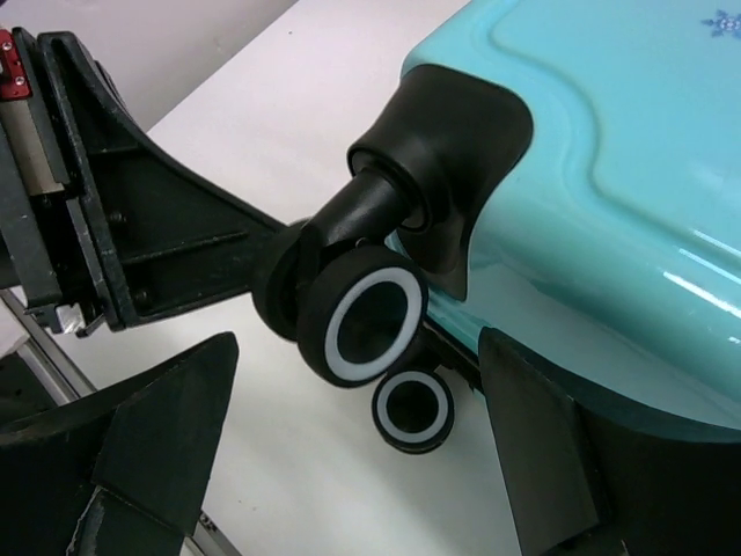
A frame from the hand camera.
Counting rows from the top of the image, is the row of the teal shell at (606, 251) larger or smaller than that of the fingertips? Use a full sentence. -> The row number is smaller for the teal shell at (606, 251).
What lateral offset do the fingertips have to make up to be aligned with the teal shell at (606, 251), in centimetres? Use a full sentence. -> The arm's lateral step to align the jaws with the teal shell at (606, 251) is 7.3 cm to the right.
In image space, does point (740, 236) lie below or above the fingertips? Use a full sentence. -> Point (740, 236) appears above the fingertips in the image.
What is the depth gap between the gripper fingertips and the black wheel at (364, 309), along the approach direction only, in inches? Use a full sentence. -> The remaining forward travel before the fingers are even with the black wheel at (364, 309) is 0.7 in.
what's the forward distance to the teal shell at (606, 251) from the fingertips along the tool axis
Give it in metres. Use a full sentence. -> Counting only the direction the gripper points, the teal shell at (606, 251) is ahead of the jaw tips by 0.010 m.
